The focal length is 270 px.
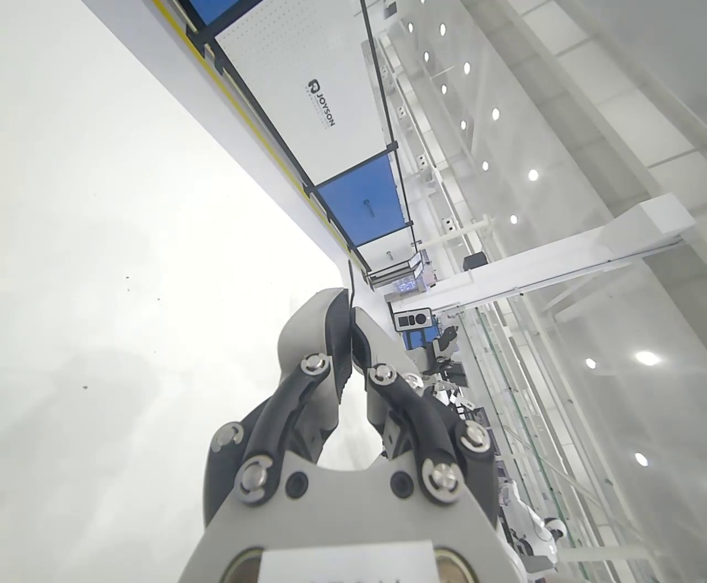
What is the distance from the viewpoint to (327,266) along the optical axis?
28.95 inches

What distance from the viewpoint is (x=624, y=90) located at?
2833 mm

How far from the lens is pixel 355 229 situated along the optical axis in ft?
10.46

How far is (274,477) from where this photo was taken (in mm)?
60

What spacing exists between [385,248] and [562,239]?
2.54 m

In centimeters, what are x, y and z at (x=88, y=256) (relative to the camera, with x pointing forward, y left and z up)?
(18.7, 20.1, 3.9)

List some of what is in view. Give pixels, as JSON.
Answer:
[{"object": "zip tie", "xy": [351, 278]}]

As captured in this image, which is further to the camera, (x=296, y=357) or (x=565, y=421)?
(x=565, y=421)

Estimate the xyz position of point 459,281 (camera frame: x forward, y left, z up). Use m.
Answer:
(4.215, -1.851, 0.448)

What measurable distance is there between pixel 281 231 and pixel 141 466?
0.45m

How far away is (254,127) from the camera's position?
194.4 centimetres

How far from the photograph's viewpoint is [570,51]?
3137 millimetres

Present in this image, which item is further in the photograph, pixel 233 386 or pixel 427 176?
pixel 427 176

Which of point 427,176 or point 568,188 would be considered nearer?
point 568,188

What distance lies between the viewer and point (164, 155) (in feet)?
0.94

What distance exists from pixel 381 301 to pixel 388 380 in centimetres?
447.8

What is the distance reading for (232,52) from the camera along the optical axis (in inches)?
64.04

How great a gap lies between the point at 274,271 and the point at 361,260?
341.2cm
